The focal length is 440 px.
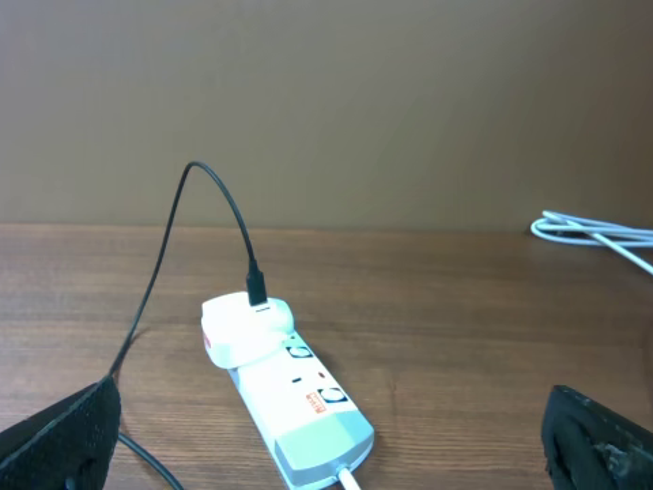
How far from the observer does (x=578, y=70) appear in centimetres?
54.0

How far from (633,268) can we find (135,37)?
672 mm

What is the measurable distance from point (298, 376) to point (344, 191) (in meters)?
0.335

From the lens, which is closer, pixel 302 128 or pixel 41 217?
pixel 302 128

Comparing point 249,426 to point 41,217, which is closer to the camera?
point 249,426

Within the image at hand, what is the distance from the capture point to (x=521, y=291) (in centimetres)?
49.1

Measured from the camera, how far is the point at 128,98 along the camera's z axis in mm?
557

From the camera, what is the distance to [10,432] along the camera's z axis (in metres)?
0.070

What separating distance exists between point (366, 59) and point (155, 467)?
474mm

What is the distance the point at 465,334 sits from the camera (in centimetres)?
42.0

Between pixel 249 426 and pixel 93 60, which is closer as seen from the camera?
pixel 249 426

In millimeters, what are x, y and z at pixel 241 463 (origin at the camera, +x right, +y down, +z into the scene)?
(-56, 144, 291)

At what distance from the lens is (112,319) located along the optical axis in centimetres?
43.0

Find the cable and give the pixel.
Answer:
(257, 286)

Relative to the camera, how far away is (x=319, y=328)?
0.425 m

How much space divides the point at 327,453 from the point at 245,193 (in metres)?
0.415

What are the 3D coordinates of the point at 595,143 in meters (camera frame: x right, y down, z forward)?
(0.360, -0.136, 0.583)

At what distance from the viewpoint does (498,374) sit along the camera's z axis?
0.370 meters
